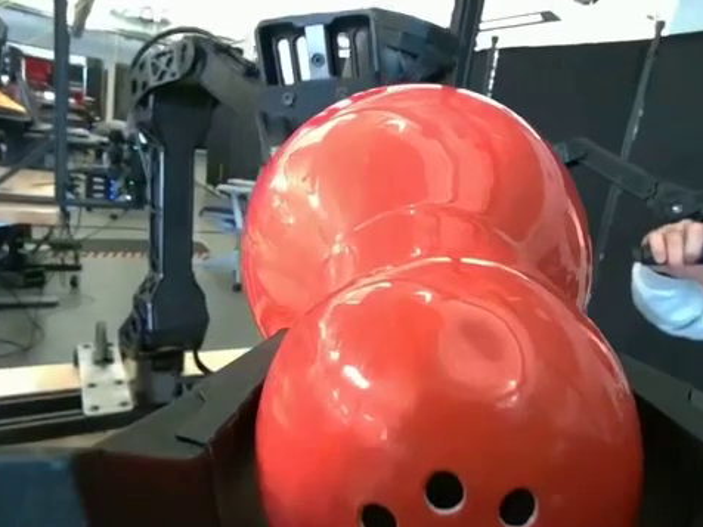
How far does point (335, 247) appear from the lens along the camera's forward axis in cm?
10.6

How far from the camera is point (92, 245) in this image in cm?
344.3

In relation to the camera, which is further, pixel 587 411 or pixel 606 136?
pixel 606 136

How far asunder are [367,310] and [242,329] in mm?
2946

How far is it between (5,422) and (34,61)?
12.015 feet

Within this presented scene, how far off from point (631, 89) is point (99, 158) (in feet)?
9.302

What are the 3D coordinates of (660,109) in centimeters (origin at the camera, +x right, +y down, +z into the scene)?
(119.3, -59.3, 174.0)

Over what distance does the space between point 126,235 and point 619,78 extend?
3.205 metres

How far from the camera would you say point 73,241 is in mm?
3227

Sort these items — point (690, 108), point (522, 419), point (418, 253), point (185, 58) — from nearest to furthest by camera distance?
1. point (522, 419)
2. point (418, 253)
3. point (185, 58)
4. point (690, 108)

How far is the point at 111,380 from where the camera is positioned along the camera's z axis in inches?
24.70

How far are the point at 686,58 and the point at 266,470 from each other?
214.3 cm

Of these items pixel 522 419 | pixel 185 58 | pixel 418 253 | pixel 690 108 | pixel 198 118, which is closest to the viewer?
pixel 522 419

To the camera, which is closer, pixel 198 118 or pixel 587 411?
pixel 587 411

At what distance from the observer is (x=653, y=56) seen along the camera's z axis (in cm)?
175.0

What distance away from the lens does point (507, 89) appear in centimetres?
244.9

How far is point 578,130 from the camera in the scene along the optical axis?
208.4 centimetres

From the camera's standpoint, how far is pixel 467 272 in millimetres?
76

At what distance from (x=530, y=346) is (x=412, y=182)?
50 mm

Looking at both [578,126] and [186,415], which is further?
[578,126]

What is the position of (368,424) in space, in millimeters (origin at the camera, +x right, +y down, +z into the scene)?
(2, 22, 64)

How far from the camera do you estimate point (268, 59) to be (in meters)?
0.229

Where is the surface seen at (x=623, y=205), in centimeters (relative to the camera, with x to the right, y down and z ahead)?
(116.4, -24.6, 194.5)
